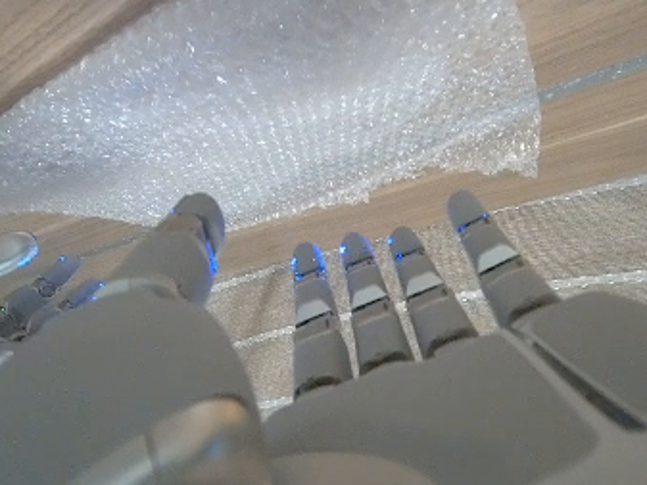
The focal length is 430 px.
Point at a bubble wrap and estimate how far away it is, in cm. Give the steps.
Position in the image: (296, 81)
Edge pixels: (0, 117), (520, 25)
Apparent size = √((520 - 0)² + (117 - 25)²) = 528 px
Physical size ≈ 32.8 cm
Depth = focal length × physical size / apparent size = 430 × 32.8 / 528 = 26.7 cm
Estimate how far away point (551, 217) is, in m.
0.57
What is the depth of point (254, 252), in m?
0.66
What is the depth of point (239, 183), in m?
0.39
